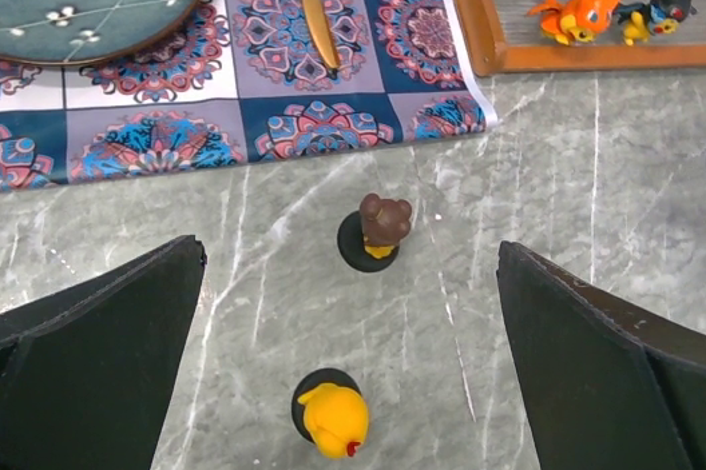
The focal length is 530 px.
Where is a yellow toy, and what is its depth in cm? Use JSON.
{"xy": [328, 406], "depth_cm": 29.4}
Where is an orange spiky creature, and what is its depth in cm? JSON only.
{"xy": [575, 22], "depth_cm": 41.7}
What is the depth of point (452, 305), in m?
0.387
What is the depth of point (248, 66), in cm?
39.7
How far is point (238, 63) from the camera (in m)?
0.396
